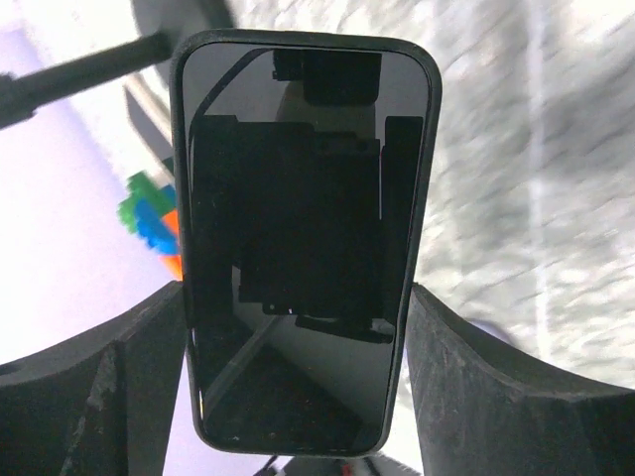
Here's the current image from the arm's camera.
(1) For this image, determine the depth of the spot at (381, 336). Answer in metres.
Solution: about 0.14 m
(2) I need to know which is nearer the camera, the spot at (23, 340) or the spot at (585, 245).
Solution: the spot at (585, 245)
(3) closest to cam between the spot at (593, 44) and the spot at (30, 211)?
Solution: the spot at (593, 44)
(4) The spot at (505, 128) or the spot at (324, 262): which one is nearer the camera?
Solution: the spot at (324, 262)
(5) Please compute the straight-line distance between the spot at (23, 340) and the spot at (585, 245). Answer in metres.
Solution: about 0.74 m
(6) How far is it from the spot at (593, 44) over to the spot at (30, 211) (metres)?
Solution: about 0.76 m
